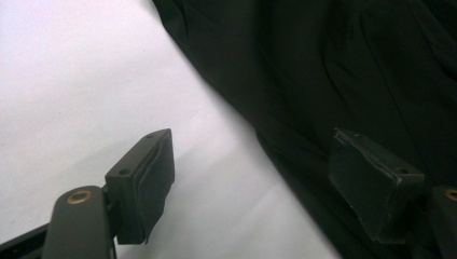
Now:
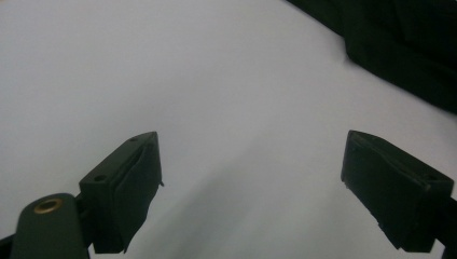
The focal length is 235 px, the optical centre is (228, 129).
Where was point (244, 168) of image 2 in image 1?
[240, 133]
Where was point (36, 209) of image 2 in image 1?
on the gripper
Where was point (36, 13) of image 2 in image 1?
out of view
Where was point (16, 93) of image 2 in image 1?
out of view
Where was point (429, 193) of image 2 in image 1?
on the gripper
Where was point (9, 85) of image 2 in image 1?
out of view
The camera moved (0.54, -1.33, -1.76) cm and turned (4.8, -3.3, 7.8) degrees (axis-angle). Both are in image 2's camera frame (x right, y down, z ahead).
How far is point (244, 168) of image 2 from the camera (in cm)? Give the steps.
Same point in image 1: (240, 133)
Lens distortion: small
With the camera's turn undone = (240, 133) rotated by (-4.8, 3.3, -7.8) degrees = (255, 150)
Disparity in y = 150 - 168 = -18 px
Pixels from centre = 150 - 129 = 21 px
Depth = (focal length * move down - pixels from centre * move ahead) / disparity = (235 * (-1.33) - 21 * (-1.76)) / (-18) = (-312.55 - (-36.96)) / (-18) = -275.59 / (-18) = 15.3 cm
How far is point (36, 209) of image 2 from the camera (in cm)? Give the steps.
Same point in image 1: it moves with the camera, so can't triangulate
Estimated depth ≈ 6.0 cm
